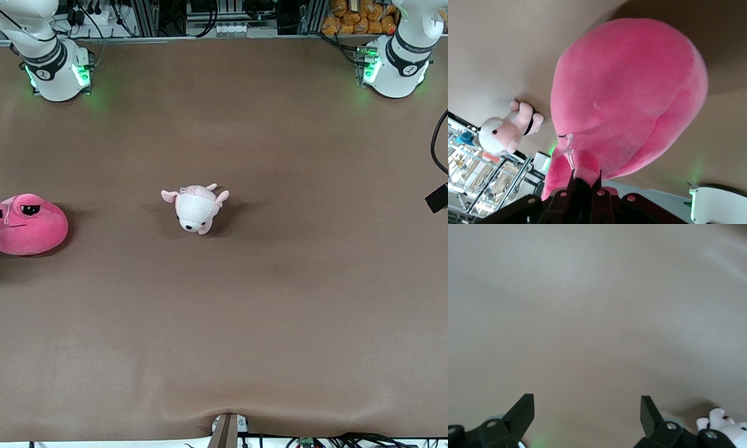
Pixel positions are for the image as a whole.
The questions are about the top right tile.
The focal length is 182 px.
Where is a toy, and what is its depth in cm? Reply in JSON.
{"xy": [627, 93], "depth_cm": 13.6}
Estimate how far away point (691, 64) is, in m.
0.141
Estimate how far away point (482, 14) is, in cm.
29.7
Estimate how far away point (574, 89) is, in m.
0.143
